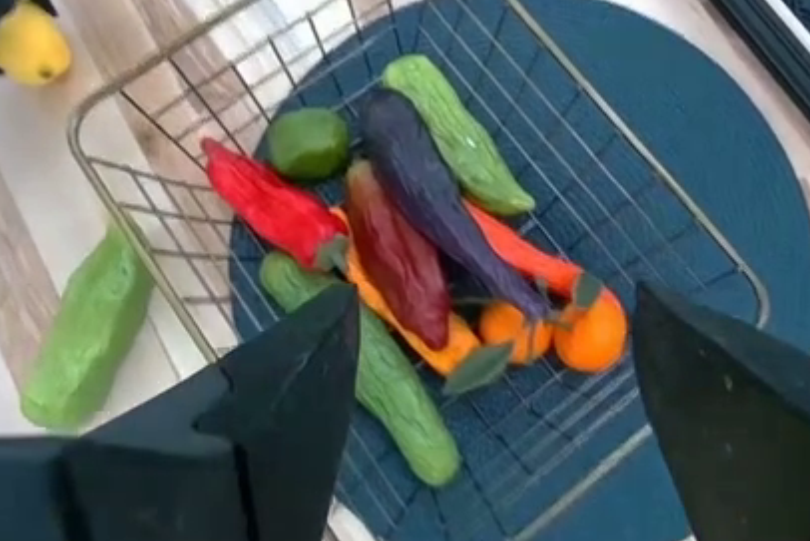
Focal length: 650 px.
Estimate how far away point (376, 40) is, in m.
0.46
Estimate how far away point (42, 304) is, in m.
0.41
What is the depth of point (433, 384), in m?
0.40
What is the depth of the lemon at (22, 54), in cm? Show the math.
Physical size: about 4.4 cm
Edge pixels: (4, 73), (55, 22)
Apparent size = sqrt((55 - 4)^2 + (73 - 22)^2) = 72 px
Distance from the camera = focal length * physical size / apparent size = 650 * 4.4 / 72 = 39.7 cm
